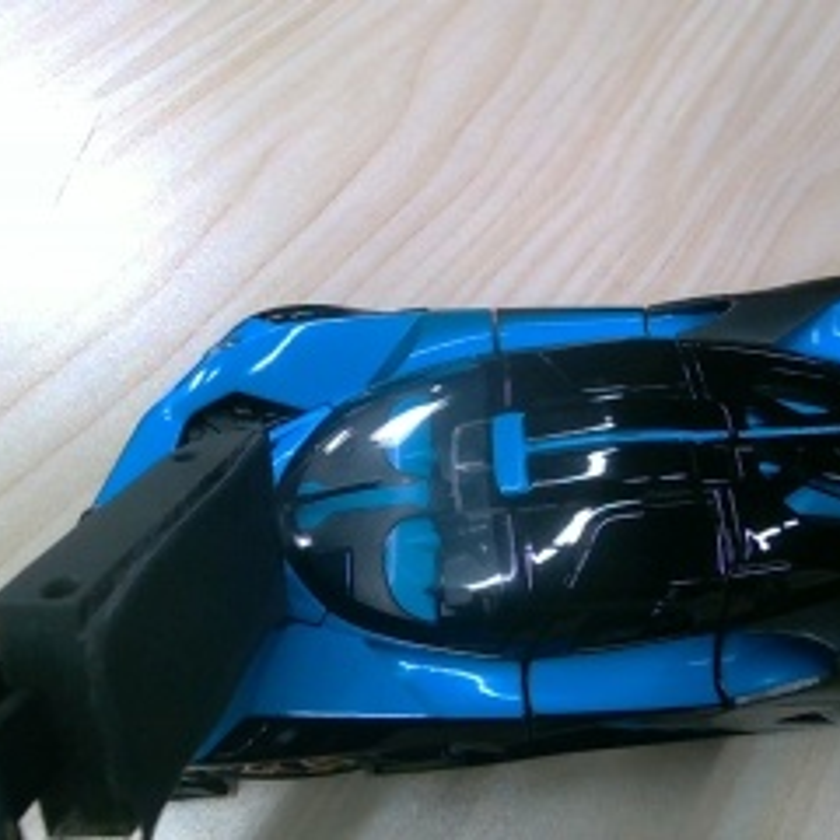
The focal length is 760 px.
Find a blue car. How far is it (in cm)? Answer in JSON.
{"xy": [600, 512], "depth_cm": 9.6}
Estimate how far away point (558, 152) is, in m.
0.18
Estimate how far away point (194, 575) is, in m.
0.07
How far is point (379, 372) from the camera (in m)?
0.12
